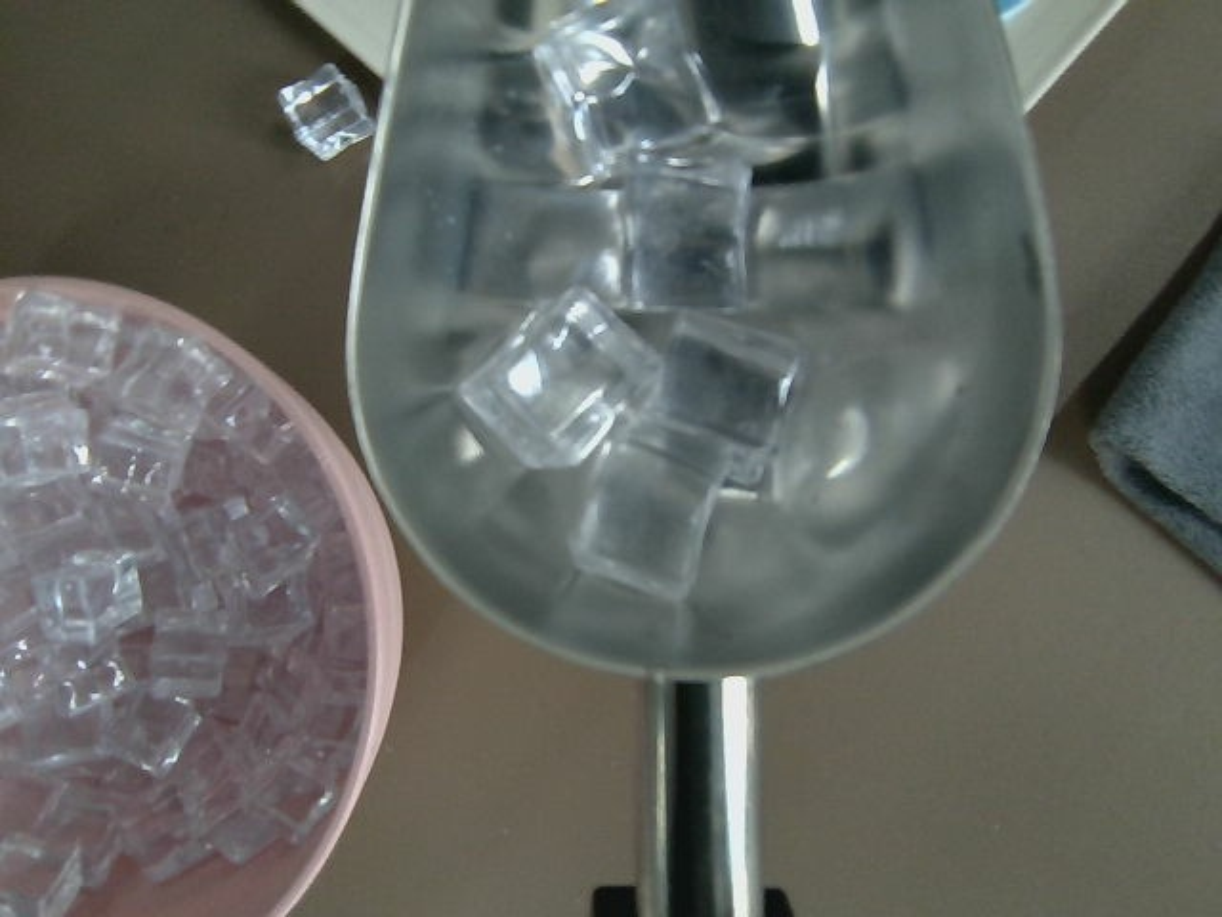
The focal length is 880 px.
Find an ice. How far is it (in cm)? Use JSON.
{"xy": [325, 109], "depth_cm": 32.5}
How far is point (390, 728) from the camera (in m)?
0.320
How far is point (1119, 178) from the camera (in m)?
0.301
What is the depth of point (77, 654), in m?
0.285
